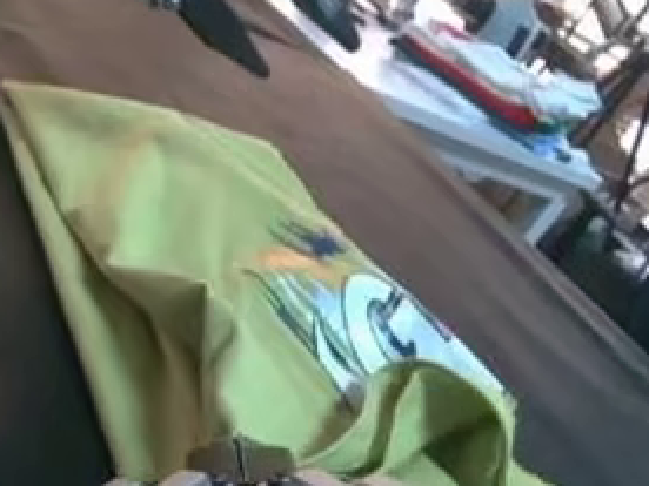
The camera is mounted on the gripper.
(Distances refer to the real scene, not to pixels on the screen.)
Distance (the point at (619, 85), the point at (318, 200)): 259.6 cm
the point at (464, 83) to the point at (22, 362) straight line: 106.4 cm
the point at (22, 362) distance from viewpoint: 25.9 cm
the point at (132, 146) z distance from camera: 38.7 cm
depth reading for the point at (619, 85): 288.9 cm
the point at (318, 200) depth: 55.1 cm
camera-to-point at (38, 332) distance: 27.6 cm
